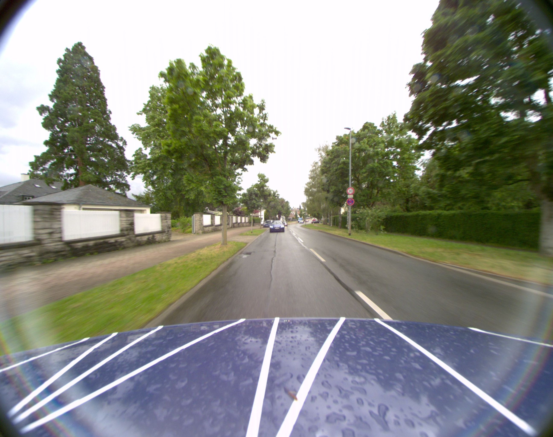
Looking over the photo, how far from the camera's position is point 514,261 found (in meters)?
7.08

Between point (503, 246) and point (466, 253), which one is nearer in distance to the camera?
point (466, 253)

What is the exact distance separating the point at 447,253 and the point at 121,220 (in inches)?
592

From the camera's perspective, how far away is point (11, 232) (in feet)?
18.1

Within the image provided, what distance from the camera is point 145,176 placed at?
24.0 meters

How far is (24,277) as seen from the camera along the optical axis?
5.12 metres

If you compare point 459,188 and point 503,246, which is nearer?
point 459,188

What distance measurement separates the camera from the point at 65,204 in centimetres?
1356

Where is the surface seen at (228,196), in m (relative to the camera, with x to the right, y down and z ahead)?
(-2.46, -1.22, 9.76)

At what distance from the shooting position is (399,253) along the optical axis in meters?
8.46

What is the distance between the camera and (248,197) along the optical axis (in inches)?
787

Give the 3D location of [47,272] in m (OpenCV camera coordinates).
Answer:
(-6.70, 1.50, 5.66)

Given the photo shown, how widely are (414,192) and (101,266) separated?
12593mm

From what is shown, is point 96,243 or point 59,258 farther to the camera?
point 96,243

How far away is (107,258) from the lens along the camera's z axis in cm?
764

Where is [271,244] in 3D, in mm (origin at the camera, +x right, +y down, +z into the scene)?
(-411, 1541, 12686)

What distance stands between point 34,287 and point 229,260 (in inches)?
192

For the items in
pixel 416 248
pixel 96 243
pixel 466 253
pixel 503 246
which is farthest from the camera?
pixel 503 246

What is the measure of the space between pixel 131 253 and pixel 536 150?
14393 millimetres

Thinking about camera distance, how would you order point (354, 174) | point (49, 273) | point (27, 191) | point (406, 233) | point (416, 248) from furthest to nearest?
1. point (27, 191)
2. point (406, 233)
3. point (354, 174)
4. point (416, 248)
5. point (49, 273)

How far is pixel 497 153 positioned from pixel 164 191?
95.0 ft

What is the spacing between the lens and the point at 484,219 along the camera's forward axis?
42.0ft

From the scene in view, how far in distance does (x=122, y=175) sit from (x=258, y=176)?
63.8 ft
